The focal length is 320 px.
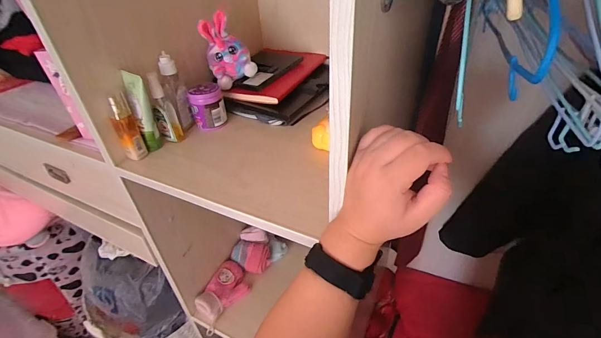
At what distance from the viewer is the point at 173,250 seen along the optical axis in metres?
0.74

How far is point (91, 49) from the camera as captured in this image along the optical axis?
0.45 meters

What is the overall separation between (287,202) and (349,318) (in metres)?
0.20

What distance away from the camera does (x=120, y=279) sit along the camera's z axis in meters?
0.85

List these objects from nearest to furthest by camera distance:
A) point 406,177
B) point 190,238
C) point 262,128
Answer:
point 406,177 < point 262,128 < point 190,238

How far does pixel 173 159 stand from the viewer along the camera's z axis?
0.58 metres

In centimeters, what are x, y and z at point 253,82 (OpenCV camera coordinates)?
(-9.7, -17.9, 66.0)

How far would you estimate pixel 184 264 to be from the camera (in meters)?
0.79

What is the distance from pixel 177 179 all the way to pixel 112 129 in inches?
5.02

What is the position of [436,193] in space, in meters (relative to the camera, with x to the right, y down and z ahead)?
(0.115, 0.021, 0.271)

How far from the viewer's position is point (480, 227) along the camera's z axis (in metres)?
0.80

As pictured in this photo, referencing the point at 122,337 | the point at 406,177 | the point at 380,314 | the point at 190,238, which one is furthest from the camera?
the point at 380,314

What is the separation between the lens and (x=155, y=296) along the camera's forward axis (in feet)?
2.66

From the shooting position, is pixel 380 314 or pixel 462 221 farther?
pixel 380 314

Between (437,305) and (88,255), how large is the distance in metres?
1.03

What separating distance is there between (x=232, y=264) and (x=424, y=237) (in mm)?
601

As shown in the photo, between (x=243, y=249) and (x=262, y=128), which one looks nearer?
(x=262, y=128)

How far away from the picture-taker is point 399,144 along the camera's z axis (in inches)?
10.82

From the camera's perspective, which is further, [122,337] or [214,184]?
[122,337]

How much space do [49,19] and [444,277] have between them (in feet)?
3.59

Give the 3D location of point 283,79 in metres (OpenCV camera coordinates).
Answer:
(-0.035, -0.186, 0.665)

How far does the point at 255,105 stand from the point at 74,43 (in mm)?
315

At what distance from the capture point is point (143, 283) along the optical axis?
0.84m
